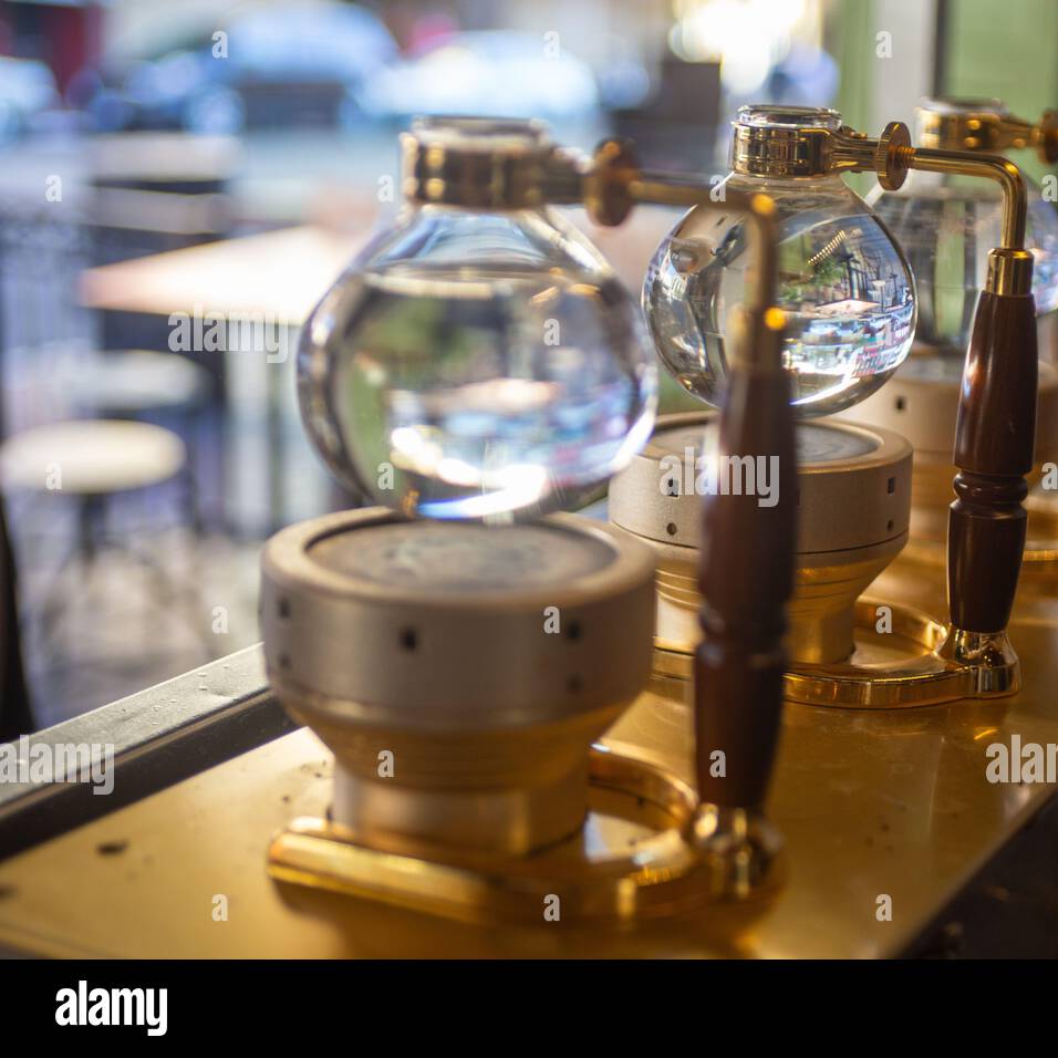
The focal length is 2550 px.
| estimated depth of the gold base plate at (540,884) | 73.9 centimeters |
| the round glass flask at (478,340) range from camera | 69.3 centimeters |
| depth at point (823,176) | 88.1 centimeters |
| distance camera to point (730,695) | 74.2 centimeters |
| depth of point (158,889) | 75.1 centimeters |
